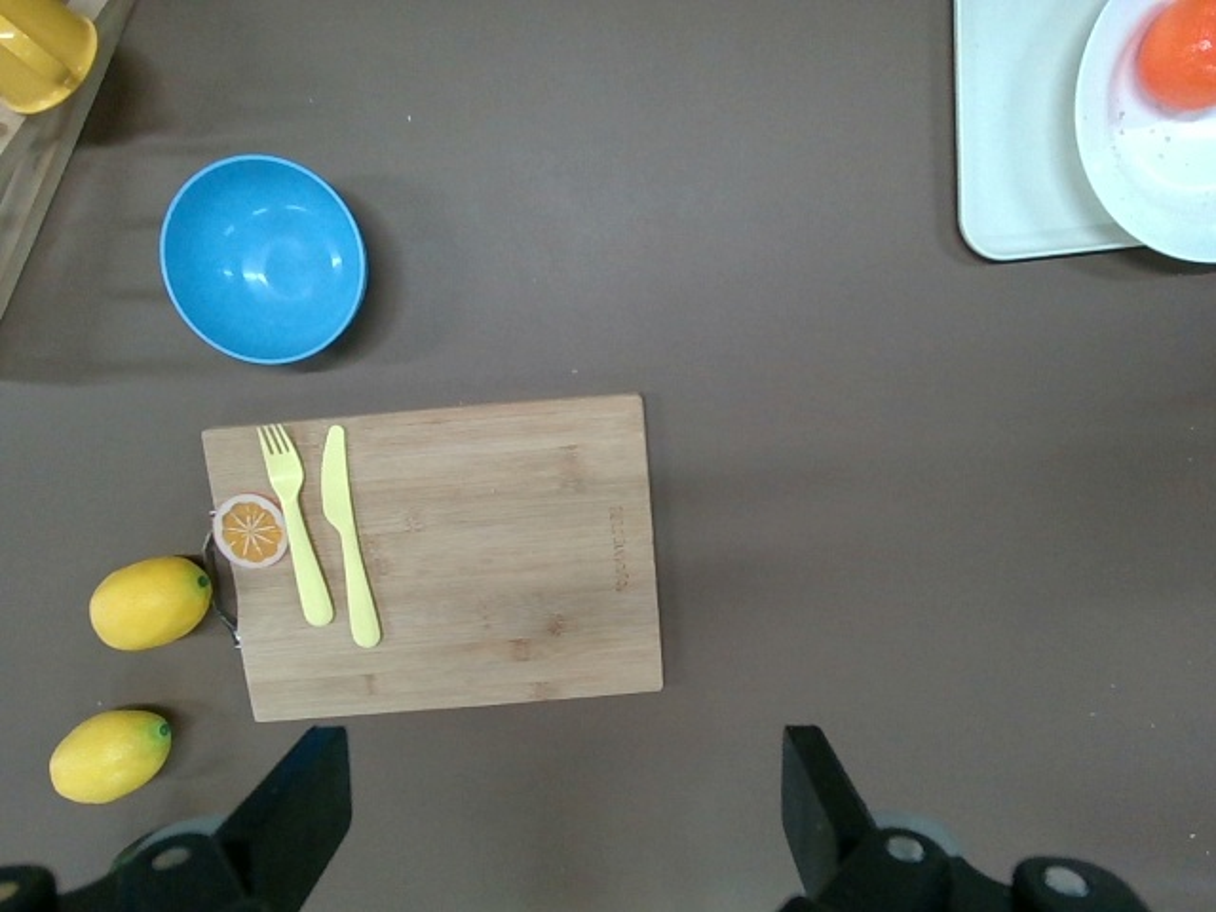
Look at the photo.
[request] Guess how far the wooden cutting board is from the lens.
A: 2.6 inches B: 5.4 inches C: 10.9 inches D: 22.1 inches
[reply] D: 22.1 inches
[request] Width of the orange located at 247,527 please.
A: 2.1 inches B: 1.1 inches C: 4.3 inches D: 0.5 inches
[reply] A: 2.1 inches
[request] Find the true width of the wooden cutting board.
A: 12.8 inches B: 25.2 inches
[reply] A: 12.8 inches
